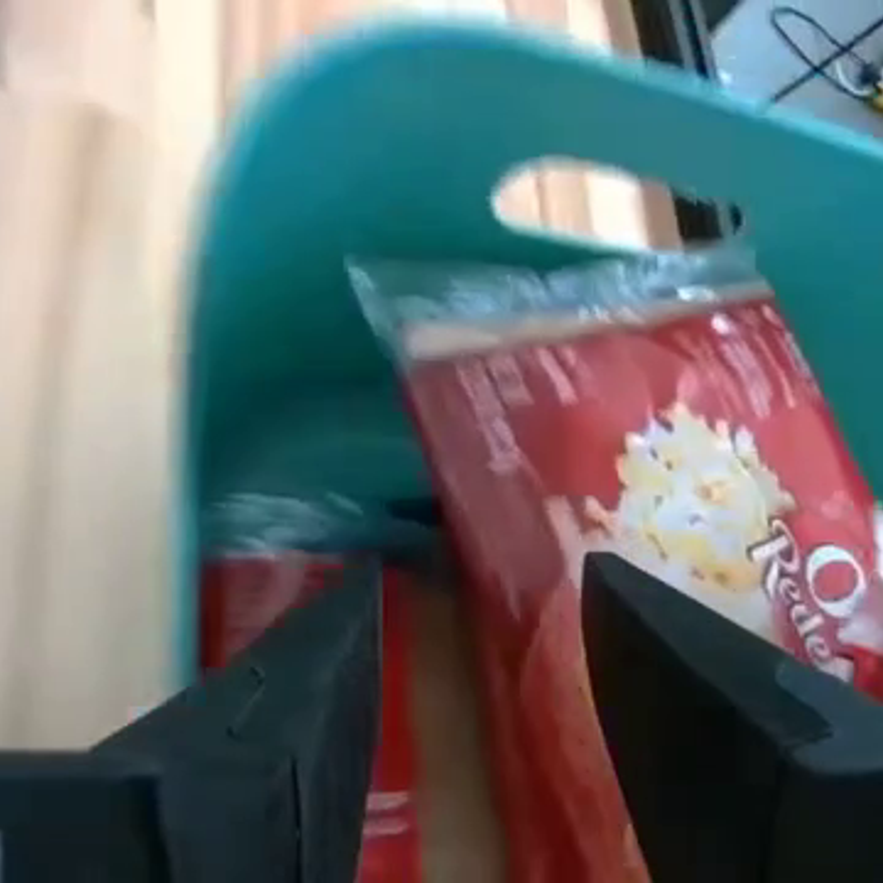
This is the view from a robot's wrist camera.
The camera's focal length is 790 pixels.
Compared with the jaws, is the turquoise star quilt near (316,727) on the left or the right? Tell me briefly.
I don't see a turquoise star quilt.

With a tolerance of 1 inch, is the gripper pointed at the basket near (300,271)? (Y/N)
N

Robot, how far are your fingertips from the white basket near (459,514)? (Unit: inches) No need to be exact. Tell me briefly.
This photo doesn't show any white basket.

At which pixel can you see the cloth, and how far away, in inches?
The camera can't see the cloth from here.

